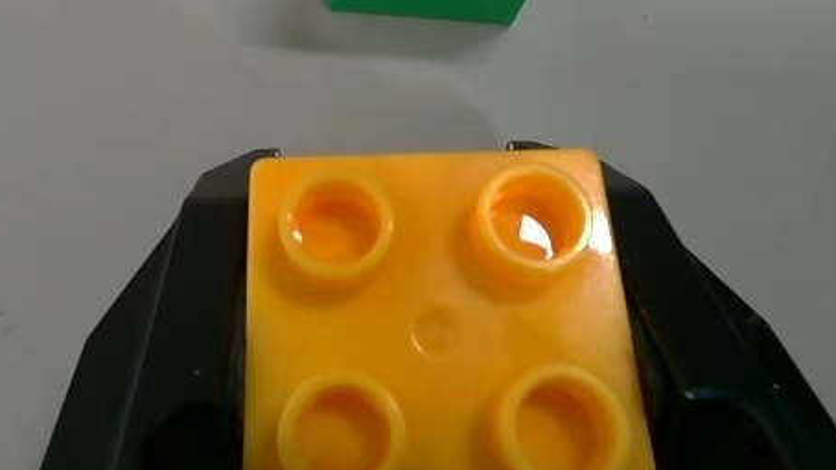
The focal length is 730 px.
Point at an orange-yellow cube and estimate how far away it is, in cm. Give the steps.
Location: (444, 400)
Edge pixels: (247, 355), (630, 347)
Span in pixels = √((630 − 247)² + (355 − 347)²) = 383 px
Real span ≈ 3.4 cm
Depth = focal length × real span / span in pixels = 730 × 3.4 / 383 = 6.5 cm
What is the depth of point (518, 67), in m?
0.114
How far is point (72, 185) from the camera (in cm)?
9.9
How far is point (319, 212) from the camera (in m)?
0.068
